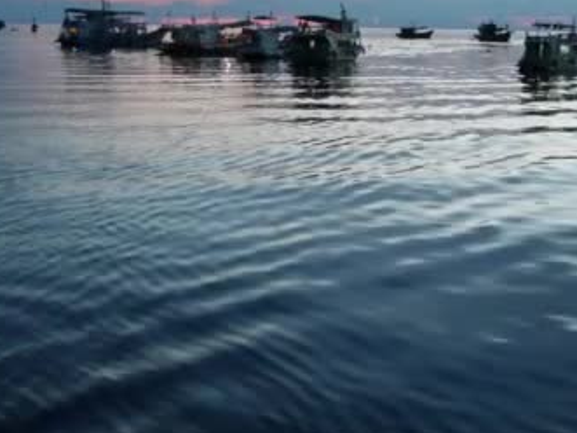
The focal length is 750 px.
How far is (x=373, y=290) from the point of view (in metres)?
11.5

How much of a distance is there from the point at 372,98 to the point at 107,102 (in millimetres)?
15908

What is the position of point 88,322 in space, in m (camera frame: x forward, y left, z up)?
(10.13, 2.66, -1.41)

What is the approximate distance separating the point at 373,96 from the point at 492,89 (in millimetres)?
12902

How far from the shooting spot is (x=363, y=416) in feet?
24.5

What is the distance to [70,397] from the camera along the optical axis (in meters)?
7.97

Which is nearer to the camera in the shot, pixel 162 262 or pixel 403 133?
pixel 162 262

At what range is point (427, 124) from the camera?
33.9m

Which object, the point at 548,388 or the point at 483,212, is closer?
the point at 548,388

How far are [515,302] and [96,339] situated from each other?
5.92 meters

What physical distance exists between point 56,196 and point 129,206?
2.37m

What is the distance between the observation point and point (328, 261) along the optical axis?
13066mm

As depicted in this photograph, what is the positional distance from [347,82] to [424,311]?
52288mm

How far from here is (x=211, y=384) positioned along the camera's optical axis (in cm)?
829

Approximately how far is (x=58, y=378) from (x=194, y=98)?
3938cm

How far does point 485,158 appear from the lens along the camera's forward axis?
24475mm

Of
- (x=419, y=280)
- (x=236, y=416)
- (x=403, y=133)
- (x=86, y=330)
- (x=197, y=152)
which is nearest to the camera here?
(x=236, y=416)

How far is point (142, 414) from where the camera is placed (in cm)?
759

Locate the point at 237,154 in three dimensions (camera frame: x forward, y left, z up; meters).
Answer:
(24.84, 1.64, 2.03)

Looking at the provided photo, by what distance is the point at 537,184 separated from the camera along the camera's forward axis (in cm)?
2008

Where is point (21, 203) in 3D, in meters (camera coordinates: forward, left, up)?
(17.52, 6.05, 0.29)

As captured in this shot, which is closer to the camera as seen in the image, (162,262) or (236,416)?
(236,416)

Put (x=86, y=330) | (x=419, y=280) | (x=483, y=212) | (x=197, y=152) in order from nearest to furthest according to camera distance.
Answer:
(x=86, y=330) < (x=419, y=280) < (x=483, y=212) < (x=197, y=152)
